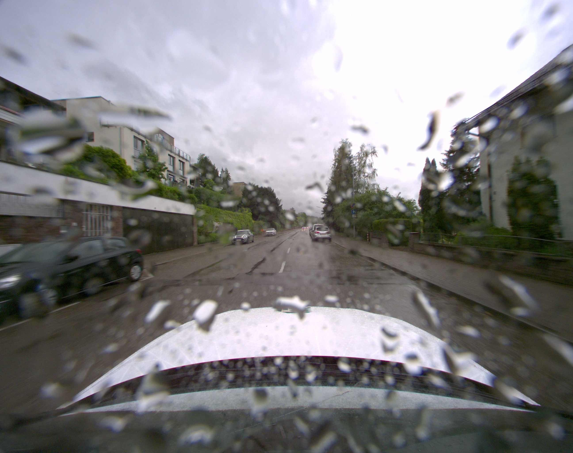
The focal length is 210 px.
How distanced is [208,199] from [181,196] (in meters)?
7.64

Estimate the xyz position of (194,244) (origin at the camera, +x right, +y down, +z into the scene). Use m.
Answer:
(-8.54, 1.71, 19.03)

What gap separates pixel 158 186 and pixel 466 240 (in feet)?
58.2

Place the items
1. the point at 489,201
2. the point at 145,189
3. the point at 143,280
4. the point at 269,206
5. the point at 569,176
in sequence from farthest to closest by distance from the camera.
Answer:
the point at 269,206
the point at 145,189
the point at 489,201
the point at 569,176
the point at 143,280

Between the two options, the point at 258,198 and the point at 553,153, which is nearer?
the point at 553,153

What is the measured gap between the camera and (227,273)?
7192mm

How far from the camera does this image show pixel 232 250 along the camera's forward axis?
1521cm

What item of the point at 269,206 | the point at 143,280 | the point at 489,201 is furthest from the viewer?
the point at 269,206

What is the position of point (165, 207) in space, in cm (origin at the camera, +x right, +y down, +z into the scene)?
(-876, -121, 1507)

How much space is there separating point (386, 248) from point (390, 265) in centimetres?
541

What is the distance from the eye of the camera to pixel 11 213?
8.15 meters

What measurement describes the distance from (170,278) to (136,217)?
7.92m

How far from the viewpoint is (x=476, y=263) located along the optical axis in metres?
7.05

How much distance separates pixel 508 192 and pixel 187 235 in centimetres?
1925

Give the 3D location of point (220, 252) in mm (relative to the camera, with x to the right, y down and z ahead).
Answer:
(-4458, 1733, 13677)

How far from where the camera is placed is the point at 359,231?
73.9 ft

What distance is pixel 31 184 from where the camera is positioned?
746 cm

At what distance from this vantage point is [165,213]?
1501 centimetres

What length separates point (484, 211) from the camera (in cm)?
1127

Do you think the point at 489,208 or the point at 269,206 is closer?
the point at 489,208

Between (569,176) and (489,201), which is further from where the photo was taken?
(489,201)

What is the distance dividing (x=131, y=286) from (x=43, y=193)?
5.53 metres

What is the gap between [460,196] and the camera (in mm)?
15592
